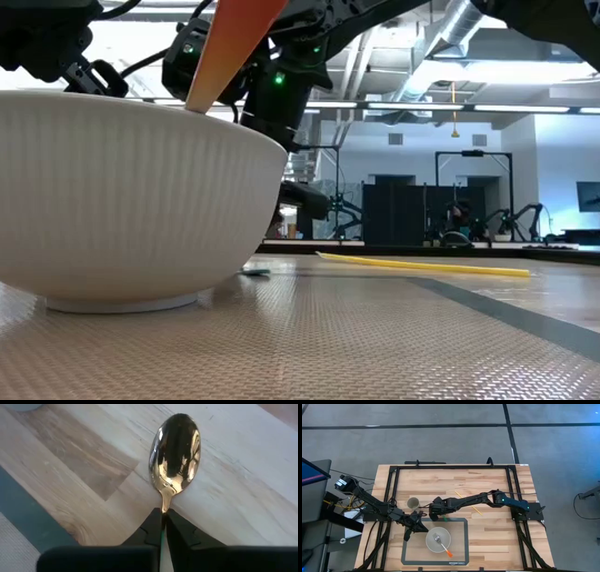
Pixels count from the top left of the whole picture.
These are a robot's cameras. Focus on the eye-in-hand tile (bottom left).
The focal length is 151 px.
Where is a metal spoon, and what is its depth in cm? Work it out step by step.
Position in the image: (176, 448)
Opposite edges: (149, 464), (193, 476)
Size in the image = √((193 - 149)² + (476 - 464)²) = 46 px
Physical size ≈ 3.1 cm
Depth = focal length · physical size / size in the image = 151 · 3.1 / 46 = 10.2 cm
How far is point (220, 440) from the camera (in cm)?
10.4
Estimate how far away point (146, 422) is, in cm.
10.9
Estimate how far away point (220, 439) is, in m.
0.104
